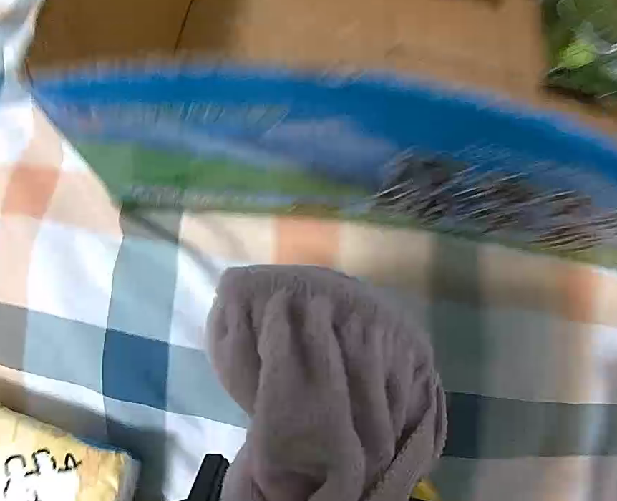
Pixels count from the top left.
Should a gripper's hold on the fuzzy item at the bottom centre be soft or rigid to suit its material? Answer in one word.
Soft

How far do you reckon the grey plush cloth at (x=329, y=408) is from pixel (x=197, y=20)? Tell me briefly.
Close to 17.6 centimetres.

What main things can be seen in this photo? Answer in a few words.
Grey-mauve cloth, checked fabric, blurry blue-and-green item, yellowish pack, wooden surface

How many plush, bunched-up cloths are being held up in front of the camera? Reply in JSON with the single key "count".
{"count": 1}

